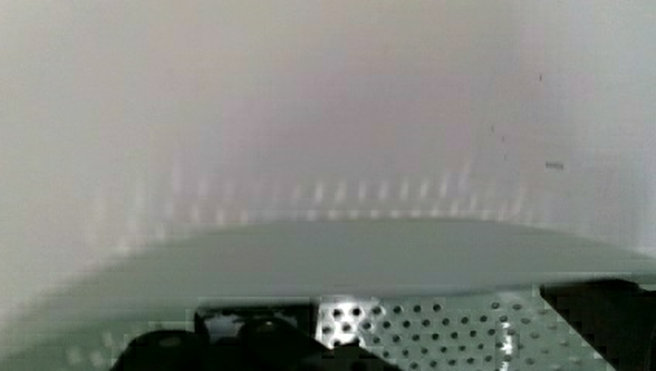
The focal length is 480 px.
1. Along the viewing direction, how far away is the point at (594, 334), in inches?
approximately 5.5 in
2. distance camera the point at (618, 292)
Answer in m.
approximately 0.129 m
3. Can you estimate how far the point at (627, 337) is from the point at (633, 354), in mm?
approximately 4 mm
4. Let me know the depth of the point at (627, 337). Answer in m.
approximately 0.123 m
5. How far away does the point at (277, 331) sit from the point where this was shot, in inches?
approximately 4.0 in
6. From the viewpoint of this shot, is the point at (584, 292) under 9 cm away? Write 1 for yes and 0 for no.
0
